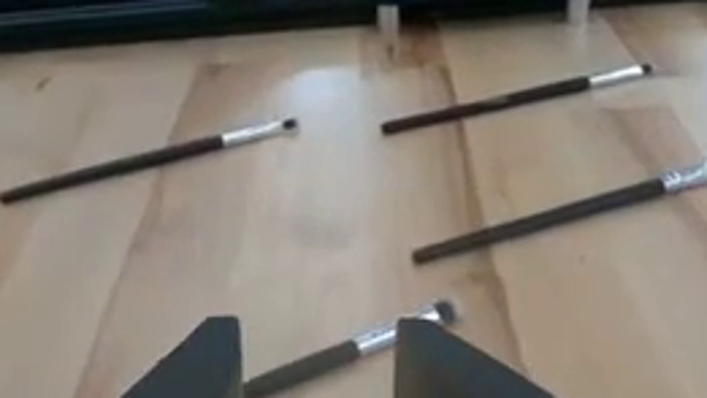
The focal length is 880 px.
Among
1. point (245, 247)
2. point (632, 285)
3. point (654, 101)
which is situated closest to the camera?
point (632, 285)

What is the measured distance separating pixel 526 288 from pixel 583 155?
0.315 ft

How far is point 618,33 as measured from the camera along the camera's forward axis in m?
0.490

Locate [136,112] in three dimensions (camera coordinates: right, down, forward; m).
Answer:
(-0.113, -0.045, 0.444)

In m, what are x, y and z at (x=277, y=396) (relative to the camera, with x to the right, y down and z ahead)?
(-0.024, 0.060, 0.265)

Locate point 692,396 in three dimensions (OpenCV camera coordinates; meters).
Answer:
(0.094, 0.056, 0.260)

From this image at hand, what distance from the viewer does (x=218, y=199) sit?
0.365 metres

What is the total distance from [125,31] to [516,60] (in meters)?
0.232

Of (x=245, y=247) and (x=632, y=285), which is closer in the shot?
(x=632, y=285)

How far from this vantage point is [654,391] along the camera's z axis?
0.262 meters

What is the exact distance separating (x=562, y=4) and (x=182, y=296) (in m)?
0.309

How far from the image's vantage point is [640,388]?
26.3 cm

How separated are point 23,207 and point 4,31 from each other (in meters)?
0.204

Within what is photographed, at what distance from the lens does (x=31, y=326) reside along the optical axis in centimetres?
29.7

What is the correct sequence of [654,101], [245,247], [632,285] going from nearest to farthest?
[632,285], [245,247], [654,101]

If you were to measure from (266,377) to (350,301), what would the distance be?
0.154 ft

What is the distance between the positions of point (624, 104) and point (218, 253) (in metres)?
0.205

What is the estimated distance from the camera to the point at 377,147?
397mm

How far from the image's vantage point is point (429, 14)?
1.701 feet

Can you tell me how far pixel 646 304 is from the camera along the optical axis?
0.969ft

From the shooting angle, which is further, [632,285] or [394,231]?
[394,231]

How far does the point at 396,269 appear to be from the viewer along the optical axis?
1.044ft
